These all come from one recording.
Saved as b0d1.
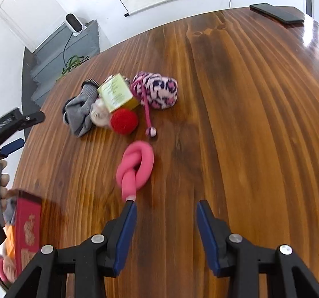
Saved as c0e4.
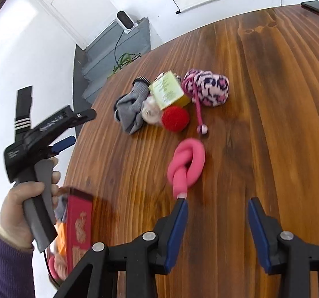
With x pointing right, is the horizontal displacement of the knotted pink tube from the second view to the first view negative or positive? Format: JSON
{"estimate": "negative"}

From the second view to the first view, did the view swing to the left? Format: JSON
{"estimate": "no"}

